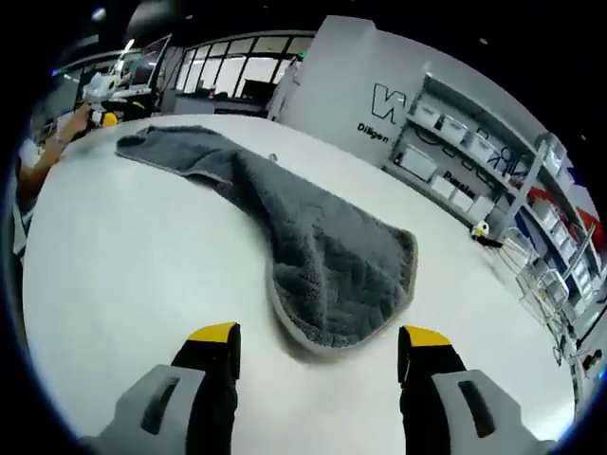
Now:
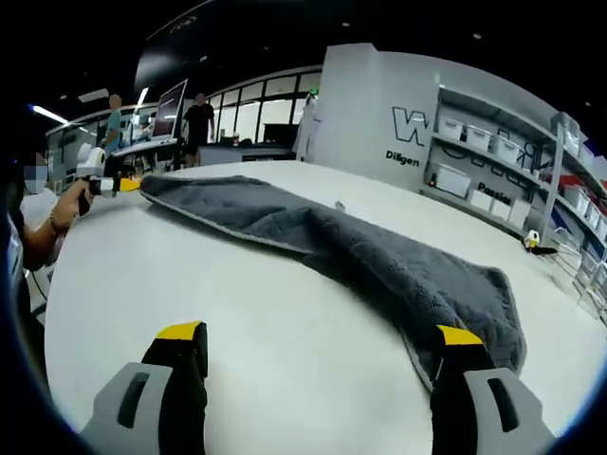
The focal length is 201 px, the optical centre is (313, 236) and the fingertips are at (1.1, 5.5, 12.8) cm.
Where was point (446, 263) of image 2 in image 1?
[352, 215]
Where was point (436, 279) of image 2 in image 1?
[330, 222]
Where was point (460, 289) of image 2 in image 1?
[352, 236]
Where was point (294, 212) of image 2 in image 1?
[225, 153]
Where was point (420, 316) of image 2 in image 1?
[282, 239]
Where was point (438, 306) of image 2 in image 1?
[301, 233]
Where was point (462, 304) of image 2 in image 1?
[334, 240]
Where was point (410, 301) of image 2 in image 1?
[277, 226]
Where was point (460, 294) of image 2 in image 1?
[349, 239]
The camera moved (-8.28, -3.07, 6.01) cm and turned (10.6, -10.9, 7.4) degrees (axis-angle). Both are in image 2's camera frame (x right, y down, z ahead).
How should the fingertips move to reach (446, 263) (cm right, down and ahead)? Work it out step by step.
In image 1: (352, 215)
Lens distortion: too large to triangulate
Depth: about 26.5 cm
Right of the camera: about 20.9 cm
Down from the camera: about 4.3 cm
From the fingertips = (right, down, depth) - fingertips = (20.9, 4.3, 26.5) - (1.1, 5.5, 12.8) = (19.8, -1.2, 13.7) cm
Is that point where the fingertips would close? no
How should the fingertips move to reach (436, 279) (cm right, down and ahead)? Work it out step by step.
In image 1: (330, 222)
Lens distortion: too large to triangulate
Depth: about 22.3 cm
Right of the camera: about 16.1 cm
Down from the camera: about 5.5 cm
From the fingertips = (right, down, depth) - fingertips = (16.1, 5.5, 22.3) - (1.1, 5.5, 12.8) = (15.0, 0.0, 9.5) cm
Is that point where the fingertips would close? no
